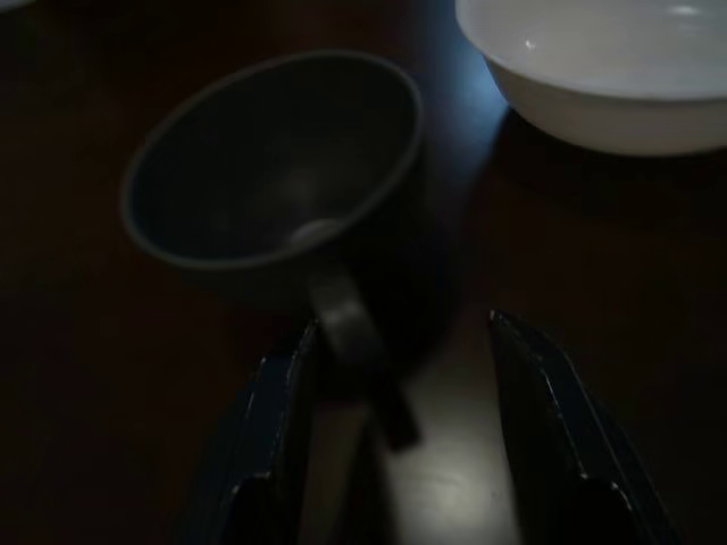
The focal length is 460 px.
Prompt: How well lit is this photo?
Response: It is very dimly lit, with much of the scene in deep shadow.

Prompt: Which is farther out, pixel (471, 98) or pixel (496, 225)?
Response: Pixel (471, 98).

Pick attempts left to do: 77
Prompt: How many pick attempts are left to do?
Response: There are 77 pick attempts left to do.

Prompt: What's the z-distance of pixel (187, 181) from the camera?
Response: About 179 millimeters.

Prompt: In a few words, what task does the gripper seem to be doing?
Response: Reaching to grasp a dark cup

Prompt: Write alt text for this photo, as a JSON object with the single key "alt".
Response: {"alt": "A dark cup and a white bowl on a dark, shiny surface, with two gripper fingers in the foreground"}

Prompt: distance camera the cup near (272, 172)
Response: About 200 millimeters.

